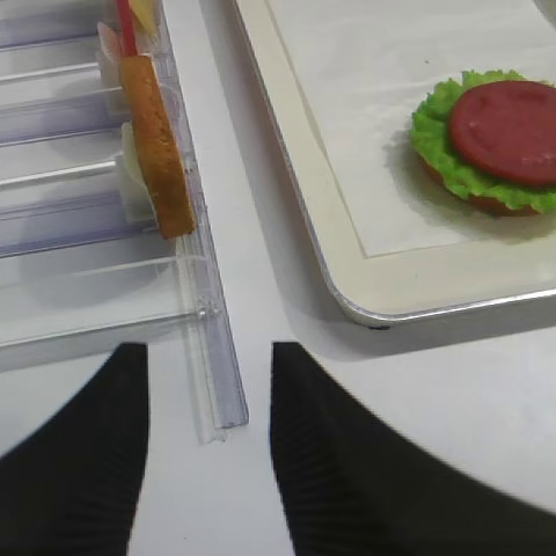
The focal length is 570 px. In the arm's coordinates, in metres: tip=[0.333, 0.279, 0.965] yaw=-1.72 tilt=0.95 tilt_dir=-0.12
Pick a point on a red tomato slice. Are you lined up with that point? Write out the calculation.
Red tomato slice: at (512, 127)
Going straight down, the gripper lands at: (223, 511)
Offset right in the image: about 0.176 m
Offset up in the image: about 0.200 m
Image right, in the arm's axes = (cos(yaw), sin(yaw)) = (cos(-1.72), sin(-1.72)) = (-0.149, -0.989)
Image up, in the arm's axes = (-sin(yaw), cos(yaw)) = (0.989, -0.149)
Move = offset right * image right + offset up * image up = 0.176 * (-0.149, -0.989) + 0.200 * (0.989, -0.149) = (0.172, -0.204) m
Target = tip + move = (0.333, 0.279) + (0.172, -0.204) = (0.505, 0.075) m
Distance to move = sqrt(0.172^2 + (-0.204)^2) = 0.267 m
Lined up (within 0.02 m)? 0.267 >= 0.02, so no
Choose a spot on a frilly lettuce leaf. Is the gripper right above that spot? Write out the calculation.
Frilly lettuce leaf: at (466, 180)
Going straight down, the gripper lands at: (223, 511)
Offset right in the image: about 0.145 m
Offset up in the image: about 0.168 m
Image right, in the arm's axes = (cos(yaw), sin(yaw)) = (cos(-1.72), sin(-1.72)) = (-0.149, -0.989)
Image up, in the arm's axes = (-sin(yaw), cos(yaw)) = (0.989, -0.149)
Move = offset right * image right + offset up * image up = 0.145 * (-0.149, -0.989) + 0.168 * (0.989, -0.149) = (0.145, -0.168) m
Target = tip + move = (0.333, 0.279) + (0.145, -0.168) = (0.478, 0.111) m
Distance to move = sqrt(0.145^2 + (-0.168)^2) = 0.222 m
Lined up (within 0.02 m)? 0.222 >= 0.02, so no
